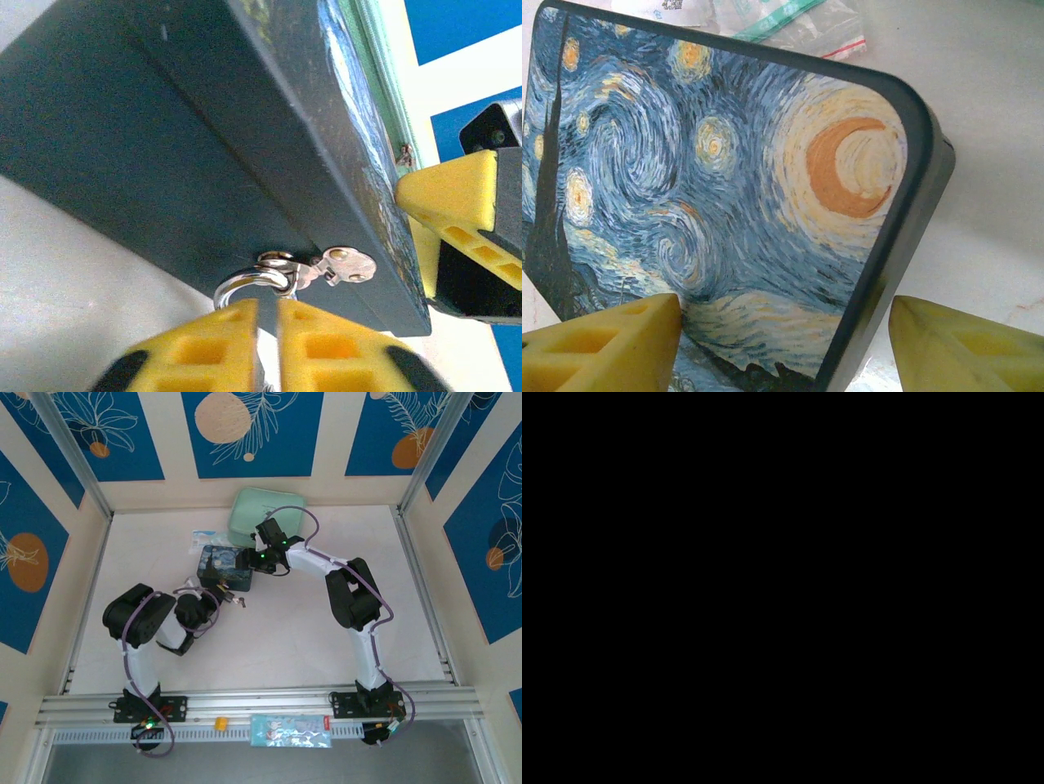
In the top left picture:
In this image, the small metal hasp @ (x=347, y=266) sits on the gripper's right.
